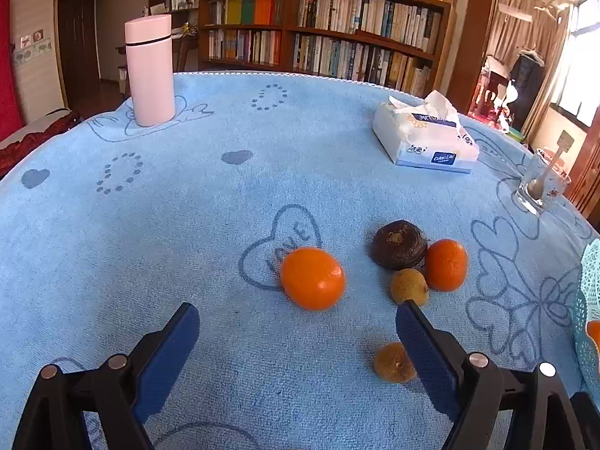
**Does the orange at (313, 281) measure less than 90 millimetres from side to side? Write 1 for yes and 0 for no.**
1

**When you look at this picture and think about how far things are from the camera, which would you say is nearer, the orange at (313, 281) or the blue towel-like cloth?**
orange

